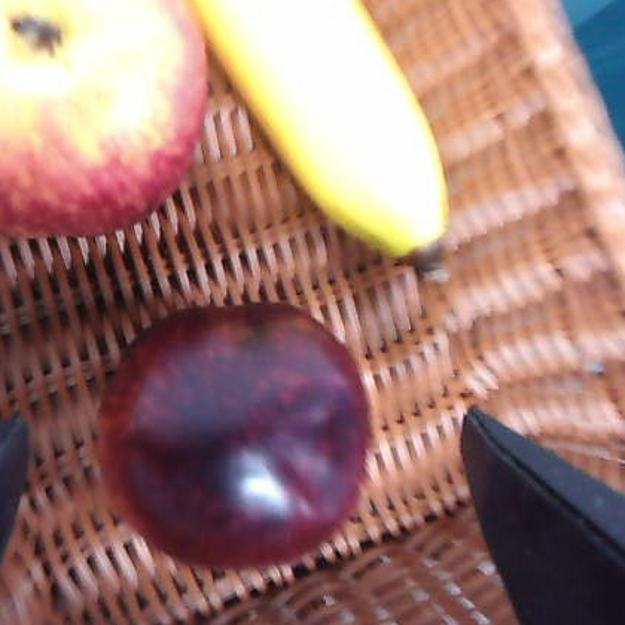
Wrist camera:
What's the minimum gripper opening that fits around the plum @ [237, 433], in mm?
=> 58 mm
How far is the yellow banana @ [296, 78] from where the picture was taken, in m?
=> 0.169 m
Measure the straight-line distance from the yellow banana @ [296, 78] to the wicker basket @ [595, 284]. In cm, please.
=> 8.8 cm
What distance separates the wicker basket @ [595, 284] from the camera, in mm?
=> 162 mm
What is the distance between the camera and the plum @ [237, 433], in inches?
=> 5.1 in
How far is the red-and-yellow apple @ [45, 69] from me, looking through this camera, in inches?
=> 5.1 in
